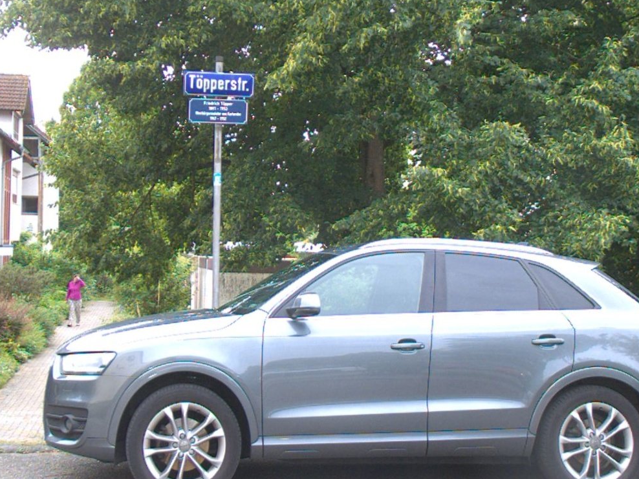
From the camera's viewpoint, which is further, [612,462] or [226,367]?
[612,462]

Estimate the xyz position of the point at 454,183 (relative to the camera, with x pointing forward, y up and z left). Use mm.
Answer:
(9250, 475, -1194)

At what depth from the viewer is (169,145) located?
13642 millimetres

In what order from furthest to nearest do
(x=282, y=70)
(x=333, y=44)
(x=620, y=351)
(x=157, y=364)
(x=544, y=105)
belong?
(x=544, y=105), (x=282, y=70), (x=333, y=44), (x=620, y=351), (x=157, y=364)

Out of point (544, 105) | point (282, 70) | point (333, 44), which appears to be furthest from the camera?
point (544, 105)

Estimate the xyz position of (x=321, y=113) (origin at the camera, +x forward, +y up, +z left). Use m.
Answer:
(12.20, 1.41, -0.02)

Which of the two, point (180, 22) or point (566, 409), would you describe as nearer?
point (566, 409)

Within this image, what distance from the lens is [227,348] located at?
6251 millimetres

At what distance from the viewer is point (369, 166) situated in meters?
13.1

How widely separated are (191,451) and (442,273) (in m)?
1.90

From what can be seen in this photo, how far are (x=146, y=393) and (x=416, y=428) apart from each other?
167cm

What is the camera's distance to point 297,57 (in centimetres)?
979

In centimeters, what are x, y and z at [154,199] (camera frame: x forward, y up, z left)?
(1505, 55, 238)

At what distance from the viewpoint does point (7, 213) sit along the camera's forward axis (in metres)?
43.6

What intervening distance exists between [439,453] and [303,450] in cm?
84

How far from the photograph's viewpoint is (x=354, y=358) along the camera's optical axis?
6387 mm

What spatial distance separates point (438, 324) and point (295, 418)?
1038 millimetres

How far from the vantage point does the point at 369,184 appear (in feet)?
42.7

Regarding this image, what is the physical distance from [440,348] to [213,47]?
5679 millimetres

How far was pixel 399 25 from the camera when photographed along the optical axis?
9092mm

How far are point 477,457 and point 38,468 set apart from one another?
3063 mm

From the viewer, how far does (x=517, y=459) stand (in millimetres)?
6632

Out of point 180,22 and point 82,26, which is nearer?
point 180,22
